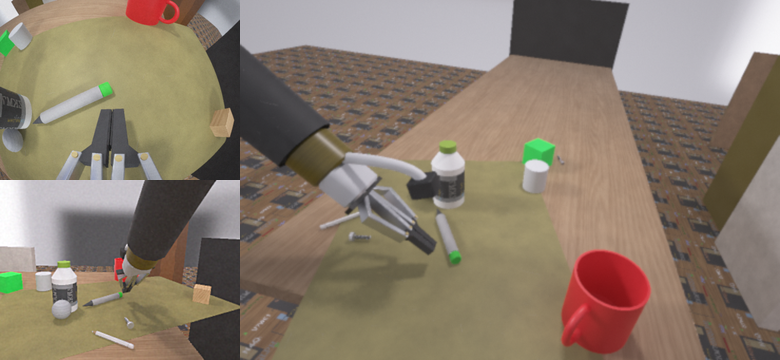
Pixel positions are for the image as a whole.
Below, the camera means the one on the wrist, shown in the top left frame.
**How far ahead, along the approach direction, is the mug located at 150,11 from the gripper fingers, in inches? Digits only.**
5.4

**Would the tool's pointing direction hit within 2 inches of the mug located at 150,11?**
No.

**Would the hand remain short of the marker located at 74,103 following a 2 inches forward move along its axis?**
No.

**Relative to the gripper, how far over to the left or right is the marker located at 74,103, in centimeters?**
left by 4.7

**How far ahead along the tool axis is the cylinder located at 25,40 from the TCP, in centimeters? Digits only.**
10.4

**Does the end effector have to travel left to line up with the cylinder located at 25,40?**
Yes.

